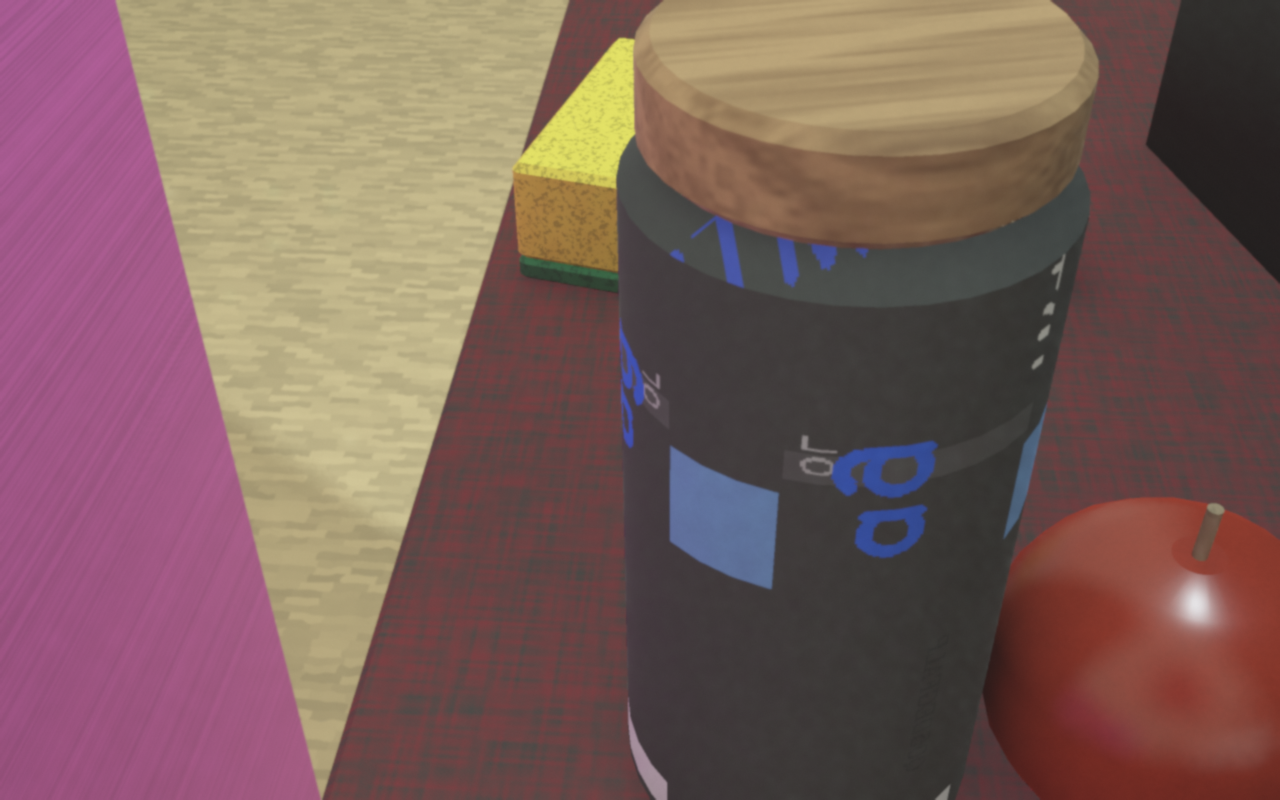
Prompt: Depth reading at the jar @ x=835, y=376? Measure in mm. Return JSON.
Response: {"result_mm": 164}

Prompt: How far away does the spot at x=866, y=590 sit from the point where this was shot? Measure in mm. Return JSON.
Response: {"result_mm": 186}

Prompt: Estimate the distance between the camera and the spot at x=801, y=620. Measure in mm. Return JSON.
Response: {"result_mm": 190}

